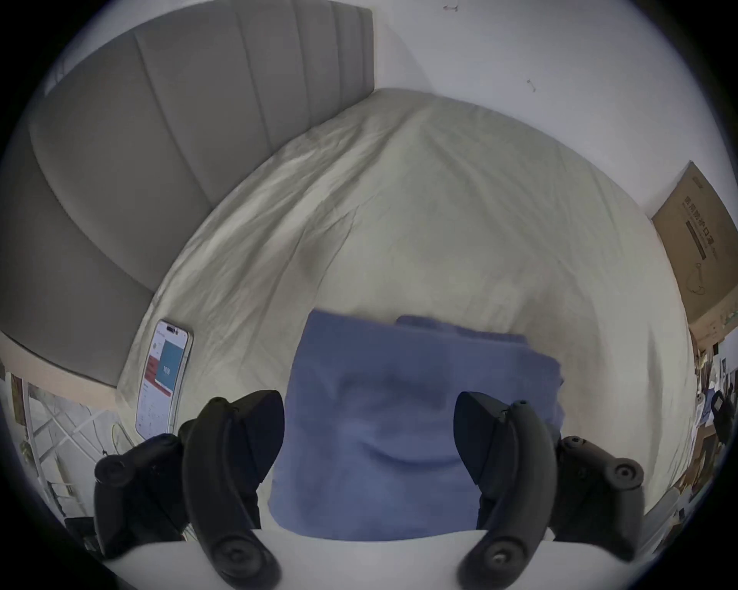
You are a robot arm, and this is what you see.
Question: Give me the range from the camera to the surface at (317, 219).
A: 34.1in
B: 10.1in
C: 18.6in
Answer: B: 10.1in

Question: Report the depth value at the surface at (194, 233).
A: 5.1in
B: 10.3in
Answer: B: 10.3in

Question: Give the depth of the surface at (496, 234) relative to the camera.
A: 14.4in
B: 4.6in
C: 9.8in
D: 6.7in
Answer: C: 9.8in

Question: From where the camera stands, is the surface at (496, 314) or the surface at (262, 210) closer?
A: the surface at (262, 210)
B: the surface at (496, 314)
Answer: B: the surface at (496, 314)

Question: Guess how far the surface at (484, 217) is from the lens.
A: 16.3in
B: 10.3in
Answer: B: 10.3in

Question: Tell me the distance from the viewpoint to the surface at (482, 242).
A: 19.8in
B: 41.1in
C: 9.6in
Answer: C: 9.6in

